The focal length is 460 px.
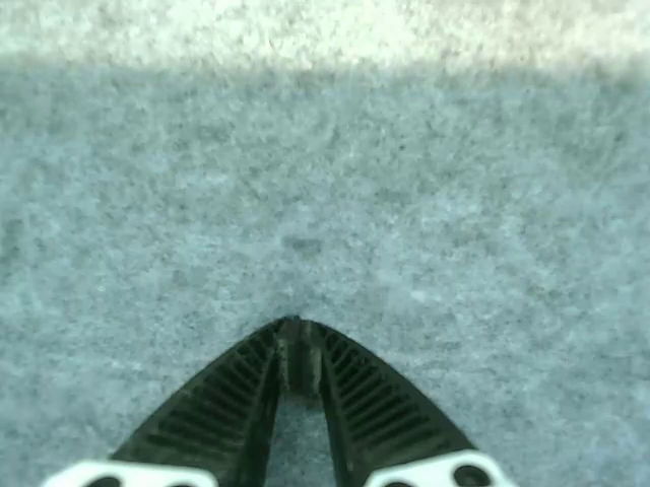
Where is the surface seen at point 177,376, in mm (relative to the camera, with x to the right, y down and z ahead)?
(-41, 35, 120)

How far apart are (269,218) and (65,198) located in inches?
2.06

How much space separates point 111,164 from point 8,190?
0.091 ft

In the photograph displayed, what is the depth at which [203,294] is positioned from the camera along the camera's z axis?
118mm

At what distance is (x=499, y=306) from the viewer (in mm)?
116

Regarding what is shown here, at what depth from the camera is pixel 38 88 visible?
11.5cm

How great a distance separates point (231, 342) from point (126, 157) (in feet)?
0.177

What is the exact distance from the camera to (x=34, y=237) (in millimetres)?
118

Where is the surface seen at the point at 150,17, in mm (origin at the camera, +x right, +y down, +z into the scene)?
(-46, -56, 113)

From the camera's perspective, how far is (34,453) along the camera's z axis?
0.400ft

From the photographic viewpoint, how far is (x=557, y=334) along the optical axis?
0.116 metres

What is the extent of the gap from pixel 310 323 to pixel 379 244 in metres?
0.026

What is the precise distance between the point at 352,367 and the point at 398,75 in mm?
71

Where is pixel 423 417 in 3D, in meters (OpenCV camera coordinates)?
(0.017, 0.033, 0.087)

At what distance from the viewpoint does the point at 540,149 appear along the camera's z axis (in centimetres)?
11.3

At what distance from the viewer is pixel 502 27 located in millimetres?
111

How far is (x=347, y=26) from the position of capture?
4.41 inches

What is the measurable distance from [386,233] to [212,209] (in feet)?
0.145
